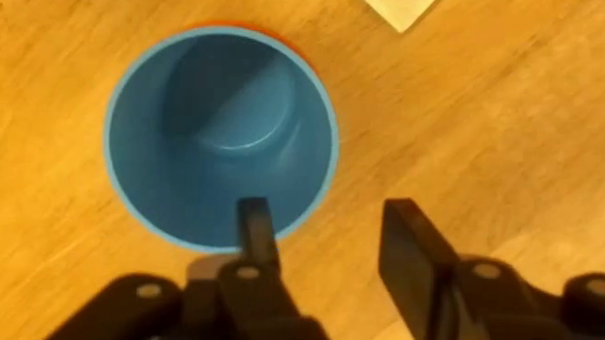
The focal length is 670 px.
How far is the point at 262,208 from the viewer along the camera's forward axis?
0.523 feet

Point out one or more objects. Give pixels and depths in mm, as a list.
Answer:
- blue cup [223,140]: 322 mm

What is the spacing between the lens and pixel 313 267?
13.93 inches

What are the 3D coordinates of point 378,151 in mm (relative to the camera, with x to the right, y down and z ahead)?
(36, -9, 334)

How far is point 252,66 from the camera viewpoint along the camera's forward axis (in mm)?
306

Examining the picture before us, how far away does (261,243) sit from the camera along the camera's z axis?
0.468 feet

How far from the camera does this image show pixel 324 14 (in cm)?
31.0

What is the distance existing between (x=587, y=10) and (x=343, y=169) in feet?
0.423

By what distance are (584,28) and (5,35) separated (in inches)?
10.52

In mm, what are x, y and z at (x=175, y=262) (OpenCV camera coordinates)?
(-68, 49, 348)

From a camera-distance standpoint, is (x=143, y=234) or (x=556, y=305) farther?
(x=143, y=234)

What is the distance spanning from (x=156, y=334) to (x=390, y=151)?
23.8 centimetres

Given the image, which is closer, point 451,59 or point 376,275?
point 451,59

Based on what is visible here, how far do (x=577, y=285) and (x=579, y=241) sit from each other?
9.54 inches

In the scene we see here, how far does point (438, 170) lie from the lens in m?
0.339

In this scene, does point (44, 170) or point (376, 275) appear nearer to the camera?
point (44, 170)

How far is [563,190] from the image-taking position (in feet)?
1.138

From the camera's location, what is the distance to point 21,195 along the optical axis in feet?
1.086
